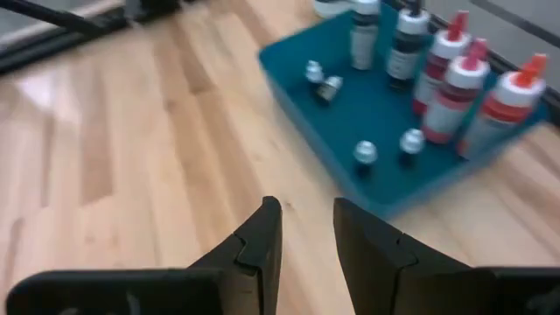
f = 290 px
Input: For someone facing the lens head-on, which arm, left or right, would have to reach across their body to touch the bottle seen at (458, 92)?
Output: Right.
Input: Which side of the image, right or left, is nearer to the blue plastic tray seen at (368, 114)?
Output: Right.
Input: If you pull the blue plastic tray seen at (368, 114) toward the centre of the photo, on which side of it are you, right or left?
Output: Left.
